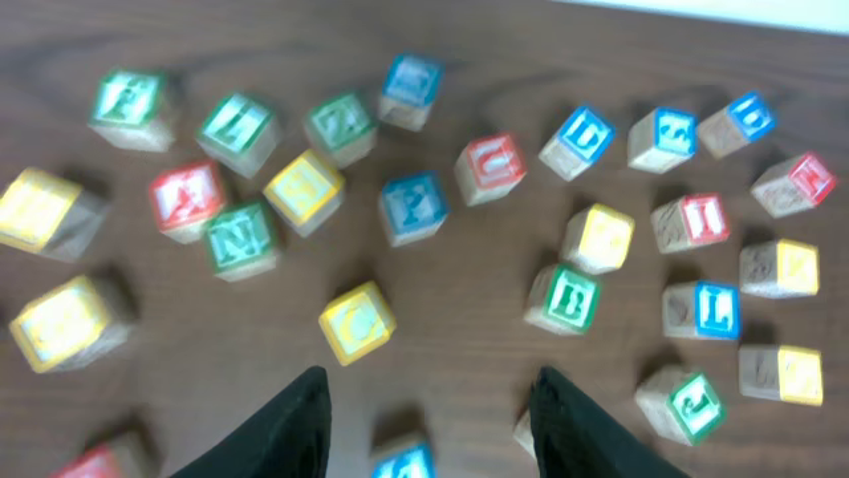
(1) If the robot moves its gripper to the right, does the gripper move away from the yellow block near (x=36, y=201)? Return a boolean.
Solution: True
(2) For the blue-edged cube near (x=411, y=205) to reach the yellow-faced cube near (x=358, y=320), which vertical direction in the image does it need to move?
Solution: Down.
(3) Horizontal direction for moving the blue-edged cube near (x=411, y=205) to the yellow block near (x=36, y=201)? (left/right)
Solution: Left.
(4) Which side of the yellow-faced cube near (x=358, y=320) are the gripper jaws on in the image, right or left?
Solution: Right.
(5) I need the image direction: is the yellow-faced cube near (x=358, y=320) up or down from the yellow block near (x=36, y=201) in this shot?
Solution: Down.
